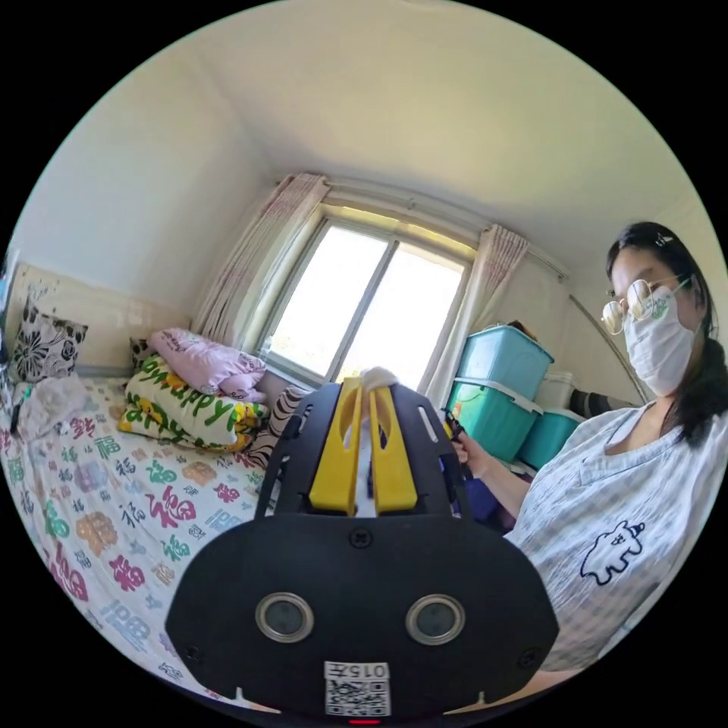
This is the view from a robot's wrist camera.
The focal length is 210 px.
Query: The spot at (187, 342) is less than 0.62 m from camera, true? Answer yes or no.
Result: no
Query: The spot at (240, 454) is less than 0.7 m from camera, true? Answer yes or no.
Result: no
Query: The spot at (209, 403) is less than 0.7 m from camera, true? Answer yes or no.
Result: no
Query: The spot at (203, 253) is less than 1 m from camera, true? Answer yes or no.
Result: no
Query: The spot at (176, 385) is less than 3 m from camera, true? Answer yes or no.
Result: yes
Query: The spot at (413, 290) is less than 2.7 m from camera, true? Answer yes or no.
Result: yes
